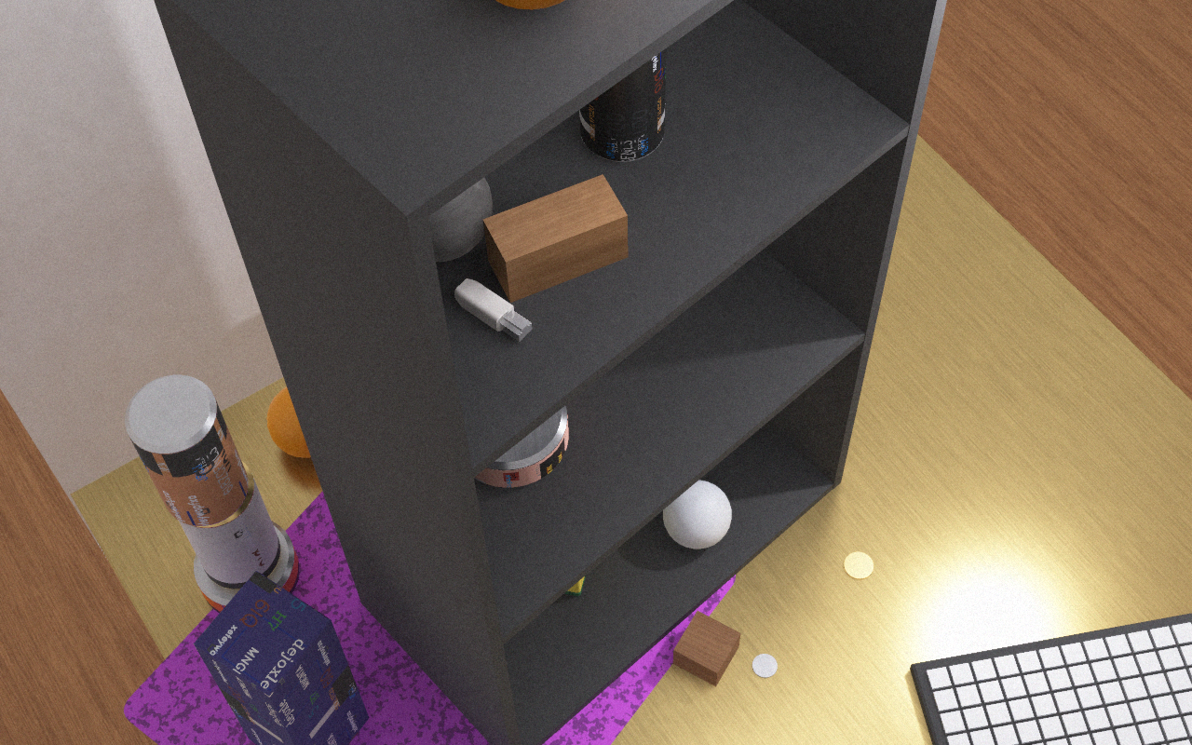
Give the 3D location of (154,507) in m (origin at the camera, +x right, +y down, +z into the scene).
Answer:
(-0.391, 0.120, 1.459)

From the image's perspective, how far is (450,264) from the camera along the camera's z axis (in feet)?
3.249

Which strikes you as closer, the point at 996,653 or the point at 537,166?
the point at 537,166

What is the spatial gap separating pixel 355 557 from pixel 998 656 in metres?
0.530

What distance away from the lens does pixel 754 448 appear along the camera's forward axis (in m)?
1.465

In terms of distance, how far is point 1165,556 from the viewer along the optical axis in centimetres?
141.3

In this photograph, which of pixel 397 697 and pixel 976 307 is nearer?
pixel 397 697

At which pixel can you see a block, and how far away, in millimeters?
[556, 237], 948 millimeters

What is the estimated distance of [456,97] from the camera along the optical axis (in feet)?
2.443

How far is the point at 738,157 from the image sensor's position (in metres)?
1.029

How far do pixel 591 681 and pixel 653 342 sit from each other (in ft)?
0.987

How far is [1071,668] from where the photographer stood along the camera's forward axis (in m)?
1.343

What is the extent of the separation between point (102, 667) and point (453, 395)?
1.596 m

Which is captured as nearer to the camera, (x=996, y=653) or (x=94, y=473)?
(x=996, y=653)

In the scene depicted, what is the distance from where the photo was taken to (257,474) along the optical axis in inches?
58.06

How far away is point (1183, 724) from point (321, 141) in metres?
0.913

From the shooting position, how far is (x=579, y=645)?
1369mm

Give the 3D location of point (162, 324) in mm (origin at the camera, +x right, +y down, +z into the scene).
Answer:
(-456, -50, 1734)
